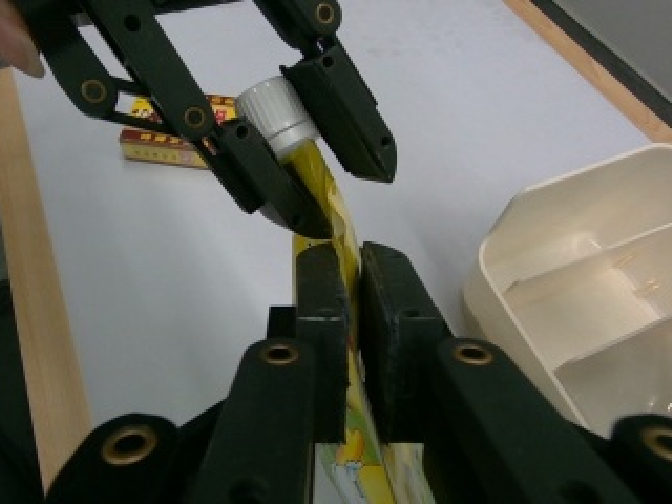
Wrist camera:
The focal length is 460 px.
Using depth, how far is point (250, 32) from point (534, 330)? about 367 millimetres
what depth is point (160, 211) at about 327 millimetres
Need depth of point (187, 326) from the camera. about 287 millimetres
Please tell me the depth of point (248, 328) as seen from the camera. about 291 millimetres
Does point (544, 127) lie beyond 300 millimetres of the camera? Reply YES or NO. YES
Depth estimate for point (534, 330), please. about 311 millimetres
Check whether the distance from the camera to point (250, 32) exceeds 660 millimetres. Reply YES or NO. NO
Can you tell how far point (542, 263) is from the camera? about 340 millimetres
